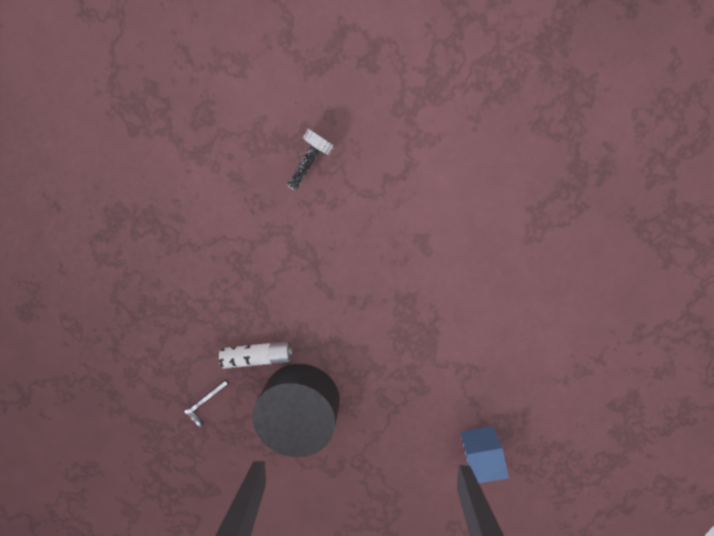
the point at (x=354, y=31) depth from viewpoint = 24.4 centimetres
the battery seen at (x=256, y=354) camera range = 28.6 centimetres
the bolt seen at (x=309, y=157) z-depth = 25.2 centimetres
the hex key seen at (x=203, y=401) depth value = 31.0 centimetres
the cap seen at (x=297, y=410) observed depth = 27.8 centimetres
